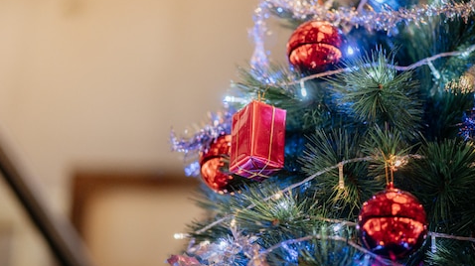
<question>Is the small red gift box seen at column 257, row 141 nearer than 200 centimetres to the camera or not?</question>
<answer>Yes</answer>
